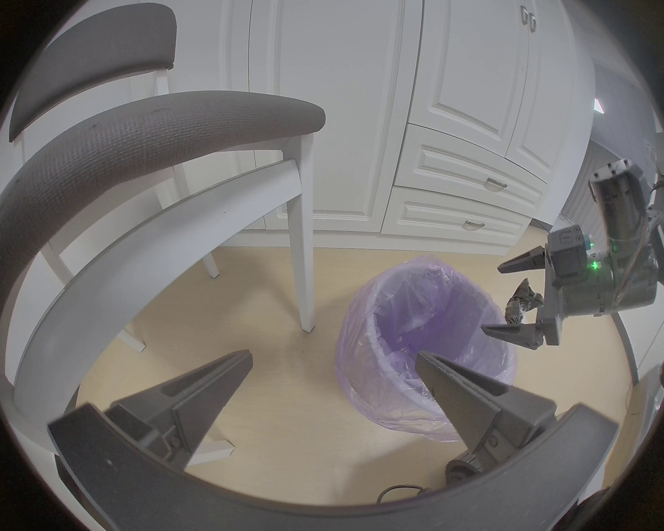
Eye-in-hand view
Depth estimate for the point at [223, 267], please. In centimeters, please. Answer in JSON.
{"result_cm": 57.2}
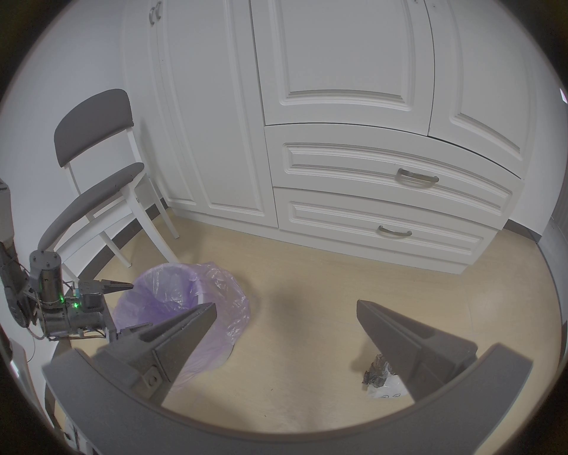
Depth estimate for the point at [361, 294], please. In centimeters, please. Answer in JSON.
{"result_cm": 44.1}
